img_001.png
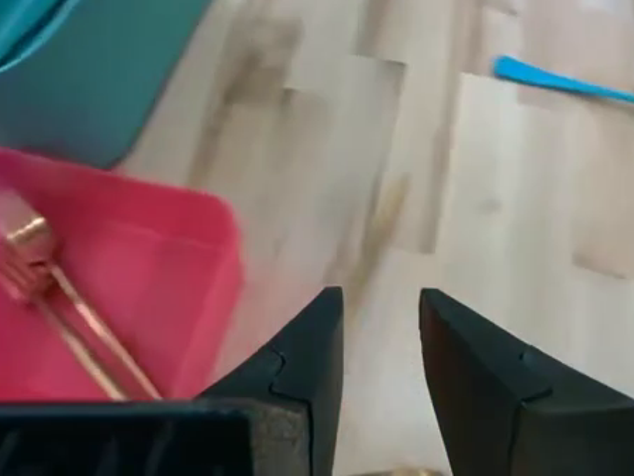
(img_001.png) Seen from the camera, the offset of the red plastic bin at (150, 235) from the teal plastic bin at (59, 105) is 26 mm right, 72 mm down and 55 mm forward.
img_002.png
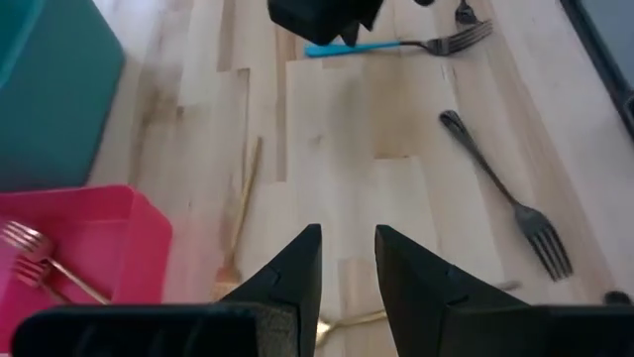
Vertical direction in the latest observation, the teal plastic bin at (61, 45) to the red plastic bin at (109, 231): down.
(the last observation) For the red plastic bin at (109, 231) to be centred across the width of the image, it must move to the right.
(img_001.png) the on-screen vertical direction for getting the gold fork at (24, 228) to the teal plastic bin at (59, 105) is up
